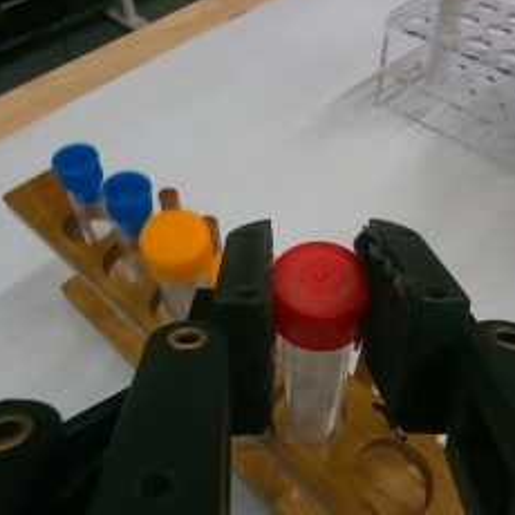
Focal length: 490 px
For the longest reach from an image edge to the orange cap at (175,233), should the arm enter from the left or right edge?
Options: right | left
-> right
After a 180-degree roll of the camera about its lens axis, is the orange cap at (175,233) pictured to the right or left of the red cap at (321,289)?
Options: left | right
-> right
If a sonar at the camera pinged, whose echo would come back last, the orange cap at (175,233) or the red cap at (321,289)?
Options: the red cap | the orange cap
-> the orange cap
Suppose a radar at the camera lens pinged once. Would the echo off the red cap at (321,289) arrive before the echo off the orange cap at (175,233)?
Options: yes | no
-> yes
